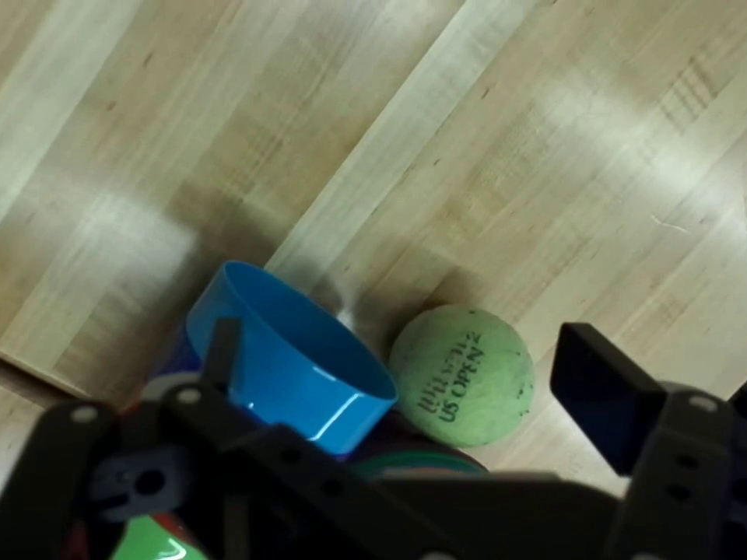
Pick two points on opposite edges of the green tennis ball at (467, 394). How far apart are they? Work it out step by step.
Actual span ≈ 6.4 cm
Edge pixels: (447, 306), (479, 445)
Span in the image = sqrt((479 - 447)^2 + (445 - 306)^2) = 143 px
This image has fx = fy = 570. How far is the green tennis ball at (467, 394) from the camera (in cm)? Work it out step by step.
Distance = focal length * actual span / span in the image = 570 * 6.4 / 143 = 25.5 cm
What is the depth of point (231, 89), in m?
0.24
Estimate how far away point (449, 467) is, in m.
0.26
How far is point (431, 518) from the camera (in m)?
0.09
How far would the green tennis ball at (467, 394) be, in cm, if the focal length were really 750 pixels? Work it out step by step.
Distance = focal length * actual span / span in the image = 750 * 6.4 / 143 = 33.6 cm
